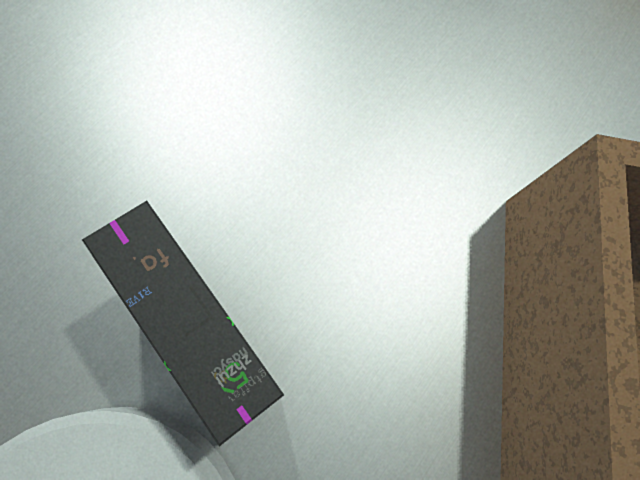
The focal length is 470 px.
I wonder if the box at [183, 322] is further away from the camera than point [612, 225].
No.
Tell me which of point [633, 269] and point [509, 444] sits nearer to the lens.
Point [509, 444].
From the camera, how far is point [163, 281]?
Around 0.155 m.
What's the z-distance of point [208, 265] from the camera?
Around 0.231 m.
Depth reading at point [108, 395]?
Around 0.210 m.
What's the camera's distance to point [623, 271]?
Around 0.172 m.
